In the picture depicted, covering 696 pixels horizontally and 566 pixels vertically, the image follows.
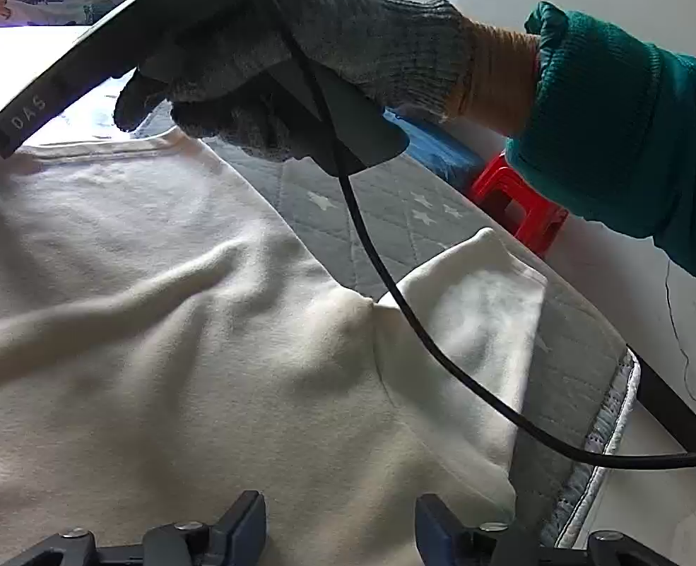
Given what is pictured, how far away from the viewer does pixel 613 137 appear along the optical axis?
0.230 metres

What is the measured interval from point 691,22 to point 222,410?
218.4 cm

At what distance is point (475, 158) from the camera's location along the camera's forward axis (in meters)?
2.027

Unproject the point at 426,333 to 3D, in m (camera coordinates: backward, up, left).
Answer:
(-0.276, -0.026, -0.042)

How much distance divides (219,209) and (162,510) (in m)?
0.190

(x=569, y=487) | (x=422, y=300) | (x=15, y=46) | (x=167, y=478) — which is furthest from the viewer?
(x=15, y=46)

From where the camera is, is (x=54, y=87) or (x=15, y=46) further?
(x=15, y=46)

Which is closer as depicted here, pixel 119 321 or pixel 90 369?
pixel 90 369

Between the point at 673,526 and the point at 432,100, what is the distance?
1.876 metres

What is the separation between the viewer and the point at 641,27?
164.0 cm

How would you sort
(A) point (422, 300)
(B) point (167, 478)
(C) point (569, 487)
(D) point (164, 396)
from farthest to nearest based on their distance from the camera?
(A) point (422, 300)
(C) point (569, 487)
(D) point (164, 396)
(B) point (167, 478)

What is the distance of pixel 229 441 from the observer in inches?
7.00

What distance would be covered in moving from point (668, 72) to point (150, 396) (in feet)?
0.932

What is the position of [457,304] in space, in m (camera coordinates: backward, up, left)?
(-0.328, -0.013, -0.069)

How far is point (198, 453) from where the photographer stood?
0.168m

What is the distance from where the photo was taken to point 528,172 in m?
0.260

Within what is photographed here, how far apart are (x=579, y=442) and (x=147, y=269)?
0.848 ft

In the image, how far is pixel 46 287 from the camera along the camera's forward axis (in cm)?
19.6

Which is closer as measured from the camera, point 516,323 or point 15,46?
point 516,323

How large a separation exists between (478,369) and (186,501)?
181 millimetres

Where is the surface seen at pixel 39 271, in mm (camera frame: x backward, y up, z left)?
(-201, 10, 133)

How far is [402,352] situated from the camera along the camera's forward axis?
258mm

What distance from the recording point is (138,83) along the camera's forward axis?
0.204m
